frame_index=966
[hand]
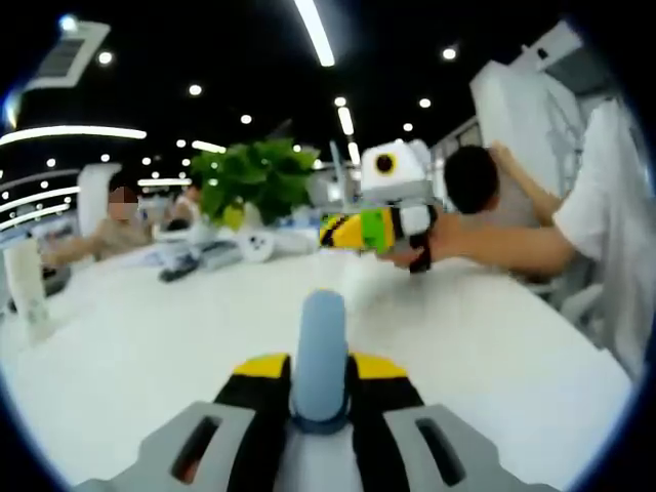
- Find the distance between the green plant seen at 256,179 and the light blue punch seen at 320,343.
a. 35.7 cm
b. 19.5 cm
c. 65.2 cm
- a
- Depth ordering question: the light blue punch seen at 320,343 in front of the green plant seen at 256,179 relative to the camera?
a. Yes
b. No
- a
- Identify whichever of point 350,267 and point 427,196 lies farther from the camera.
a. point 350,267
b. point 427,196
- a
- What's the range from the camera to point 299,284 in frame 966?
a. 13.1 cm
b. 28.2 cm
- b
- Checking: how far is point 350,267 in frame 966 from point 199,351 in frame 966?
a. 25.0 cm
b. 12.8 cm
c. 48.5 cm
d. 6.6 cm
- a
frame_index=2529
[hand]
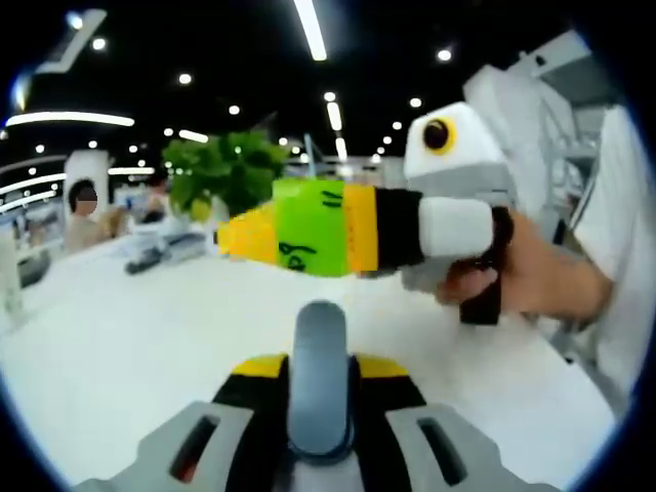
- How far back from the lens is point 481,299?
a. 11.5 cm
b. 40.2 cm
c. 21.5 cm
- a
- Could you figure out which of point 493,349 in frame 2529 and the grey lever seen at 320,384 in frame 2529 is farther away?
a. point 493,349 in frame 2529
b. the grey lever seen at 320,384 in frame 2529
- a
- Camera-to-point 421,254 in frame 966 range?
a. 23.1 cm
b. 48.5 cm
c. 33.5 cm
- a
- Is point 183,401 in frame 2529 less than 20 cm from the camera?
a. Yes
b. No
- a
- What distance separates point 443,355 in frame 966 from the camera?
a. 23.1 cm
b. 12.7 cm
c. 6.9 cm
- b
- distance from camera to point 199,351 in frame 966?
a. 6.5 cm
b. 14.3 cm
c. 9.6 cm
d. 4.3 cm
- b
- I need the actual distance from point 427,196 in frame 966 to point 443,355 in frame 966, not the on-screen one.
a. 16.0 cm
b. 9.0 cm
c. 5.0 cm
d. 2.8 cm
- a
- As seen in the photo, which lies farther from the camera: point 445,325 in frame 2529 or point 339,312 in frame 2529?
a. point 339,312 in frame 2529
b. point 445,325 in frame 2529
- b
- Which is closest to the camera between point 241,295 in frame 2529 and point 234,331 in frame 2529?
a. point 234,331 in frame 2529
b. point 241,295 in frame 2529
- a
